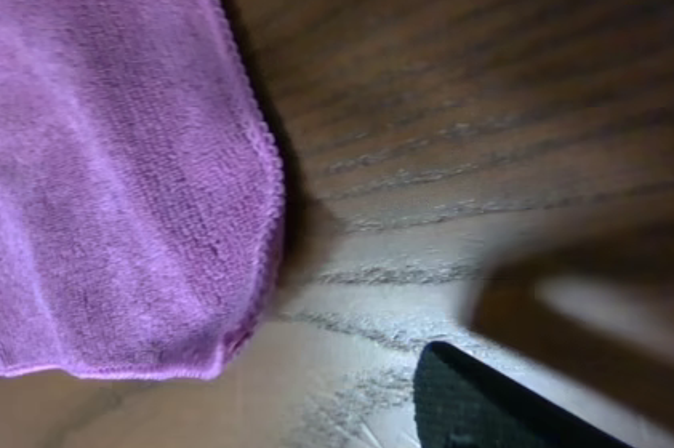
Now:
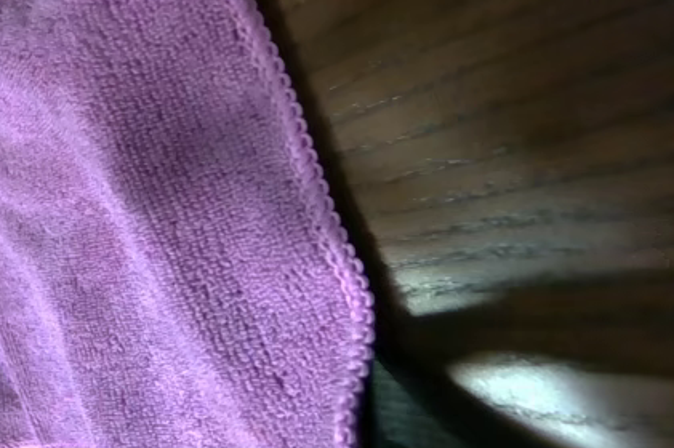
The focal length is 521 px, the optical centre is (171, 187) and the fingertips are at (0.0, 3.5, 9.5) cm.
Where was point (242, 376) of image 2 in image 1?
[185, 247]
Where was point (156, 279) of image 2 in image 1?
[116, 174]
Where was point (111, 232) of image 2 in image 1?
[76, 151]
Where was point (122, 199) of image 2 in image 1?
[89, 108]
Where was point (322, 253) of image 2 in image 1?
[244, 130]
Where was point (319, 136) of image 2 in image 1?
[242, 42]
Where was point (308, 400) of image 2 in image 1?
[236, 261]
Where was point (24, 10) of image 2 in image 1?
out of view
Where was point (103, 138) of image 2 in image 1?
[75, 57]
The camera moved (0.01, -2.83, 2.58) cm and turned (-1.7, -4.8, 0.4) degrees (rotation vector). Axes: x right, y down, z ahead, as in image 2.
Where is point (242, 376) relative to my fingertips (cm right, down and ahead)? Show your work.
Same point in image 1: (185, 247)
Lens distortion: small
Without the rotation = (185, 247) rotated by (1.7, 4.8, -0.4) degrees = (229, 231)
Shift in y = 231 - 376 = -145 px
Pixels from centre = 231 - 187 = 44 px
Depth = (focal length * move down - pixels from centre * move ahead) / shift = (521 * (-2.83) - 44 * 2.58) / (-145) = (-1474.43 - 113.52) / (-145) = -1587.95 / (-145) = 11.0 cm
Right of the camera = (x - centre x) * depth / focal length = (242 - 171) * 11.0 / 521 = 1.5 cm
Down from the camera = (y - centre y) * depth / focal length = (376 - 187) * 11.0 / 521 = 4.0 cm
Offset = (right, down, depth) - fingertips = (1.5, 4.0, 11.0) - (0.0, 3.5, 9.5) = (1.5, 0.5, 1.5) cm
Would the fingertips close on that exact spot? maybe
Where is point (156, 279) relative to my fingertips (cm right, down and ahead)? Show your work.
Same point in image 1: (116, 174)
Lens distortion: small
Without the rotation = (116, 174) rotated by (1.7, 4.8, -0.4) degrees = (160, 159)
Shift in y = 159 - 279 = -120 px
Pixels from centre = 159 - 187 = -28 px
Depth = (focal length * move down - pixels from centre * move ahead) / shift = (521 * (-2.83) - (-28) * 2.58) / (-120) = (-1474.43 - (-72.24)) / (-120) = -1402.19 / (-120) = 11.7 cm
Right of the camera = (x - centre x) * depth / focal length = (156 - 171) * 11.7 / 521 = -0.3 cm
Down from the camera = (y - centre y) * depth / focal length = (279 - 187) * 11.7 / 521 = 2.1 cm
Offset = (right, down, depth) - fingertips = (-0.3, 2.1, 11.7) - (0.0, 3.5, 9.5) = (-0.3, -1.4, 2.2) cm
Would the fingertips close on that exact spot? no
